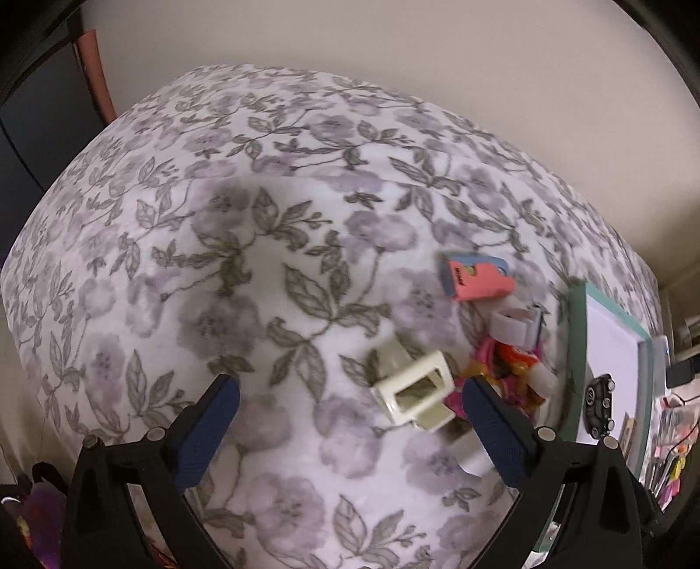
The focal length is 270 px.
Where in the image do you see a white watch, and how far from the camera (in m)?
[516,323], 0.171 m

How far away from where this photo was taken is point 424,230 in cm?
25.0

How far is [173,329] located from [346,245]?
168 mm

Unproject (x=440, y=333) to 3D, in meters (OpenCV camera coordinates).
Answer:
(0.076, 0.027, 0.213)

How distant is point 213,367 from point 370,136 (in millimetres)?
316

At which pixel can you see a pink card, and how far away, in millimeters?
(479,280), 213 millimeters

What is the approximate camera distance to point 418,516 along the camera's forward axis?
155 millimetres

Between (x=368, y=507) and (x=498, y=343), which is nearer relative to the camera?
(x=368, y=507)

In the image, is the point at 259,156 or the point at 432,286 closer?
the point at 432,286

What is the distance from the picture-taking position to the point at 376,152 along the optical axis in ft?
0.943

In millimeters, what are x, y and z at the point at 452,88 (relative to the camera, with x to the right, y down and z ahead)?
(178, -364, 329)

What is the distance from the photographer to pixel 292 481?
15.9cm

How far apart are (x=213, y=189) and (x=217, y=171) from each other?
34 mm

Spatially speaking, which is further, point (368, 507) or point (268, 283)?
point (268, 283)

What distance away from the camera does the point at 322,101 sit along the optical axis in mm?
330

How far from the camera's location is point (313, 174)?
0.865 feet

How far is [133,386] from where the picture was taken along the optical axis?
6.48 inches

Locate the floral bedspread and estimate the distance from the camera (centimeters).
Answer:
(271, 271), 21.7 centimeters

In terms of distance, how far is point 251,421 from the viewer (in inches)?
6.76

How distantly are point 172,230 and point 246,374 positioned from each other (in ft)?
0.543
